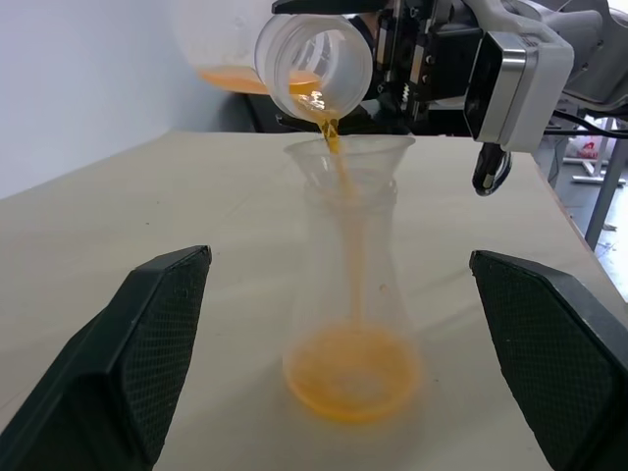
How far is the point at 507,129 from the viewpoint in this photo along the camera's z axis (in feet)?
0.542

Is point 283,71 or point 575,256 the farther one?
point 575,256

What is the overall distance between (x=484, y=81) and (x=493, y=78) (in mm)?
12

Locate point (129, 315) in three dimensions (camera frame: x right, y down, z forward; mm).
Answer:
(-30, 13, 64)

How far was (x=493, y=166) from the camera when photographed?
20.4 cm

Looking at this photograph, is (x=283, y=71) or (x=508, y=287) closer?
(x=508, y=287)

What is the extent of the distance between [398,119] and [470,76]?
0.144ft

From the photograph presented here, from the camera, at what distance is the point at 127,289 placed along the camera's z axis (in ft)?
0.230

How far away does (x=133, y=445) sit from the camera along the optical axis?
0.063 meters

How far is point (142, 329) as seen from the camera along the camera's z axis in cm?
6.4

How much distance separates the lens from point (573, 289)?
0.070m

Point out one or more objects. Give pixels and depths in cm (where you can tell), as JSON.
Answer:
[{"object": "large flask", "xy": [314, 59], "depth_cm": 20.2}, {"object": "bottle", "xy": [352, 293]}, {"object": "orange liquid", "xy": [354, 379]}, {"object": "funnel", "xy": [347, 156]}]

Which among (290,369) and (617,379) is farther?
(290,369)

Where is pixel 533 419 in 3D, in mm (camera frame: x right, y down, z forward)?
(44, 36, 75)

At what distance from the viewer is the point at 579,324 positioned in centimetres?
6.3

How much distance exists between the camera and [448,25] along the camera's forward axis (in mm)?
185

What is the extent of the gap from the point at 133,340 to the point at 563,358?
0.239 ft

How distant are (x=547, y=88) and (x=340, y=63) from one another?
0.096 m
